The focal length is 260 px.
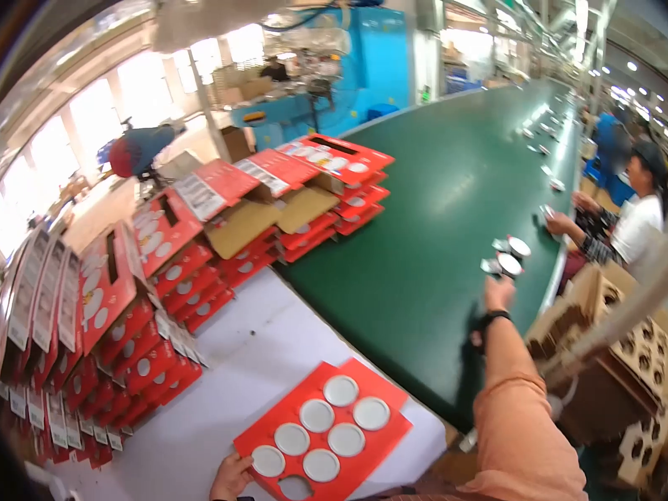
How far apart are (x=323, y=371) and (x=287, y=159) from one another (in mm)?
632

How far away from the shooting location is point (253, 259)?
75.2 centimetres

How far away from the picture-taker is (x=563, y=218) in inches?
26.82

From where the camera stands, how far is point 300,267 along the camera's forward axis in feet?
2.555

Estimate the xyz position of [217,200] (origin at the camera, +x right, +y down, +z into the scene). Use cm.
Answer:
(-28.5, -12.2, 57.7)

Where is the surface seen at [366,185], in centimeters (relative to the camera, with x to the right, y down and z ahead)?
(9.8, -19.8, 76.4)

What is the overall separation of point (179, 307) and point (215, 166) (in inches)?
17.61

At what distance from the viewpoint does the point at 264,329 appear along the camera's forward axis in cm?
66.5

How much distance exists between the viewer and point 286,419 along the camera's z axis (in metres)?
0.457

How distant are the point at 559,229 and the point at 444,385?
0.738m

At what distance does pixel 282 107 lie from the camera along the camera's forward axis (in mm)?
1998

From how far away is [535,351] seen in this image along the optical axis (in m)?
0.420

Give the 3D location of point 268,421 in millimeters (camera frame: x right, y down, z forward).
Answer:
(-149, 367, 456)

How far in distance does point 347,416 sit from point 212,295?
0.461m

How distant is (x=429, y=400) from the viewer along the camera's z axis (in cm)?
46.7

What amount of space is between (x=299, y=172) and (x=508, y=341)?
662 millimetres

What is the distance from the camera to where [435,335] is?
0.606 meters
